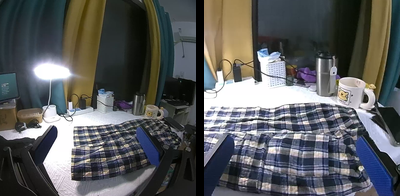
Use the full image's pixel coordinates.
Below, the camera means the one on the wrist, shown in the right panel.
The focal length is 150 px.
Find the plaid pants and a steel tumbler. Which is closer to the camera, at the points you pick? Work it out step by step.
Plaid pants: pixel (272, 146), depth ≈ 29.2 cm
Steel tumbler: pixel (325, 75), depth ≈ 53.6 cm
Comparison: 29.2 < 53.6
Answer: plaid pants
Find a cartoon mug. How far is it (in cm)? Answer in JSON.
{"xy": [353, 93], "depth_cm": 46.6}
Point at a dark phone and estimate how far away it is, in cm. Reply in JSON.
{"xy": [394, 124], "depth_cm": 36.4}
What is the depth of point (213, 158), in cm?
7.5
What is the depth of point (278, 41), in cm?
70.0
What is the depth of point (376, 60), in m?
0.703
